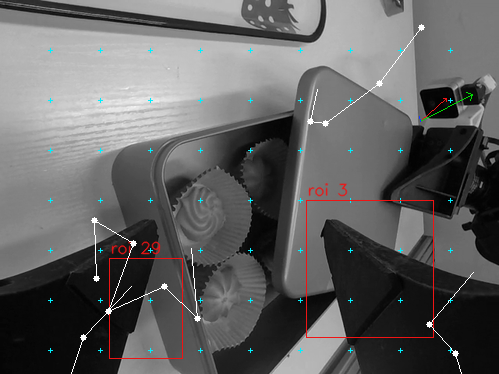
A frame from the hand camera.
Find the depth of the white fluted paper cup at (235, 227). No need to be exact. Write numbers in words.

two hundred fifty-one millimetres

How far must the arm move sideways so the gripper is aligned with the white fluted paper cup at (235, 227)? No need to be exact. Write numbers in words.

left eight millimetres

